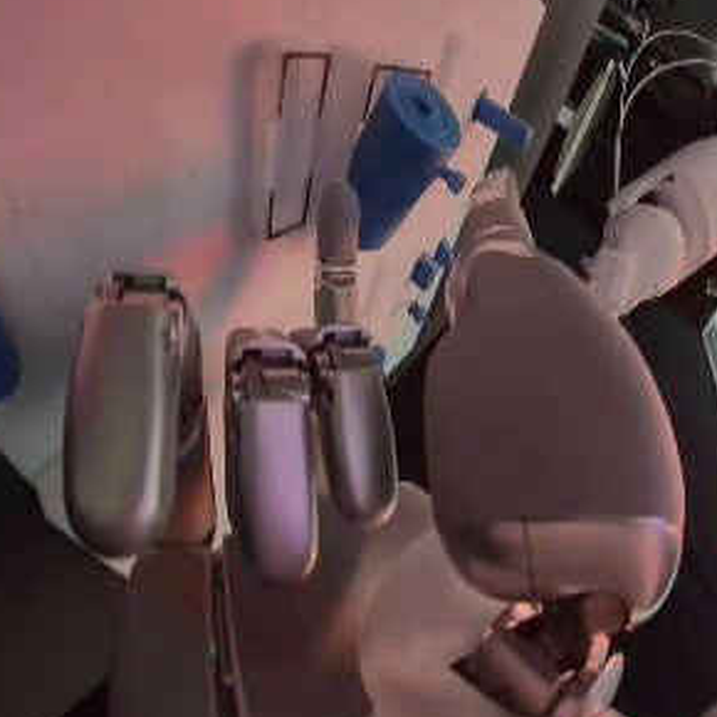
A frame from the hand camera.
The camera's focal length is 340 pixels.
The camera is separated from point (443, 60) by 142 mm.
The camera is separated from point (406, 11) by 107 mm.
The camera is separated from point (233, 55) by 76 mm.
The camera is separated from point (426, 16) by 116 mm.
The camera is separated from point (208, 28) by 66 mm.
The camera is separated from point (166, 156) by 81 mm.
